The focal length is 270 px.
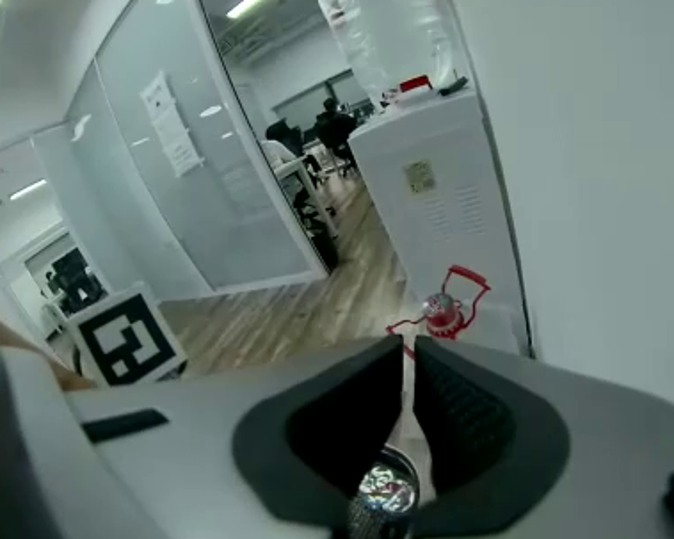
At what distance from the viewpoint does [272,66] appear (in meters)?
3.169

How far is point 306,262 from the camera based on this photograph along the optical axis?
188.5cm

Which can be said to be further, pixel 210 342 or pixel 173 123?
pixel 210 342

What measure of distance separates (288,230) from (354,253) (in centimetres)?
51.6

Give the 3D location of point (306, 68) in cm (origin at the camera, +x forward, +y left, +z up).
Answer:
(304.5, 55.3, 265.9)

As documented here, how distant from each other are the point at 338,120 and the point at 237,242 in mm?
2395

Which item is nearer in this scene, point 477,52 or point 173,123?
point 477,52

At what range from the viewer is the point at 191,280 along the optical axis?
2.612 metres

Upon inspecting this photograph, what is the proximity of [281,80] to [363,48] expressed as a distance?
12.172 ft

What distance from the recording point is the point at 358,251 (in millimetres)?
1993

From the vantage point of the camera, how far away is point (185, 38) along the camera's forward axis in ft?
3.914

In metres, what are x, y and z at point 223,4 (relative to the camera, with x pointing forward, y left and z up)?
(2.192, 1.572, 2.907)

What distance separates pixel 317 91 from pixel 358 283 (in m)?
2.996

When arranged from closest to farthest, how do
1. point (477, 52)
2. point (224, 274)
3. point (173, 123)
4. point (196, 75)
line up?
point (477, 52), point (196, 75), point (173, 123), point (224, 274)

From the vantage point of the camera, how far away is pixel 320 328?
147.8 centimetres

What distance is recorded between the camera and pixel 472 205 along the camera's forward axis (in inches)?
19.37

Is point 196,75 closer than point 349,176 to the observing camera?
Yes

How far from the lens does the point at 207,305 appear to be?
251.3 centimetres

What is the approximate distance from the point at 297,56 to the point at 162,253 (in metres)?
2.928

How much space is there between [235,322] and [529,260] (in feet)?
6.356

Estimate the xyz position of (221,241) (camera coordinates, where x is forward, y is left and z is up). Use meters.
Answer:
(2.086, 0.897, 0.193)

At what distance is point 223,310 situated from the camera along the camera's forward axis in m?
2.244

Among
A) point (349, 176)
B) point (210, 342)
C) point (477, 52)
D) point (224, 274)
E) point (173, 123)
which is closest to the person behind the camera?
point (477, 52)
